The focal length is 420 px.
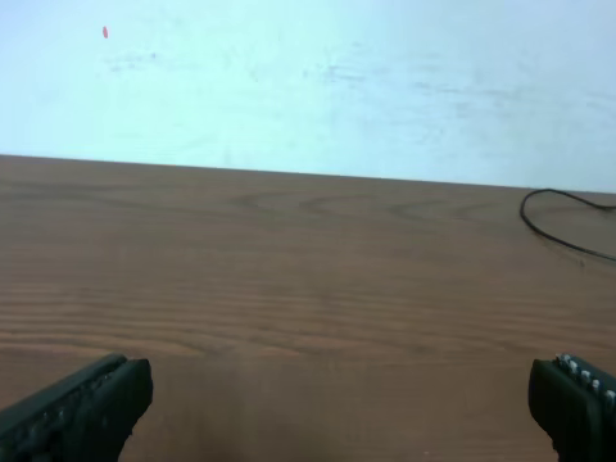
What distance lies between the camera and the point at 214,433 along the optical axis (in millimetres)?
263

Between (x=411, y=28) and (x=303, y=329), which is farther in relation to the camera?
(x=411, y=28)

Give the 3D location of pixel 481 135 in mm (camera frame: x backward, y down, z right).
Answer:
(-600, -143, 259)

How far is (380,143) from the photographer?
1.972 feet

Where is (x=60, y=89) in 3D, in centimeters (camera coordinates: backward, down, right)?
(-55.1, -17.9, -31.1)

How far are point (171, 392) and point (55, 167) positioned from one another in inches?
16.41

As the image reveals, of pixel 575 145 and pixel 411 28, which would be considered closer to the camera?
pixel 411 28

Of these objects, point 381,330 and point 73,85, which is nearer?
point 381,330

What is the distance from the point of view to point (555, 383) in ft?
0.287

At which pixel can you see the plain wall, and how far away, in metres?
(340, 77), 0.554 metres

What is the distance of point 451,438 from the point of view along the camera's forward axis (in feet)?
0.873

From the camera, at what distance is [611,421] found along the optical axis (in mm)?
69

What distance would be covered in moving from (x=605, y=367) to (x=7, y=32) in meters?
0.722

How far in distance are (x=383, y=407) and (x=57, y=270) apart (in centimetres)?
30.7

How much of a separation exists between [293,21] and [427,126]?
232mm

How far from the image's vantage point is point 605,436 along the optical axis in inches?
2.77

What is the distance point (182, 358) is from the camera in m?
0.311

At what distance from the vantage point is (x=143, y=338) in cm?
32.7
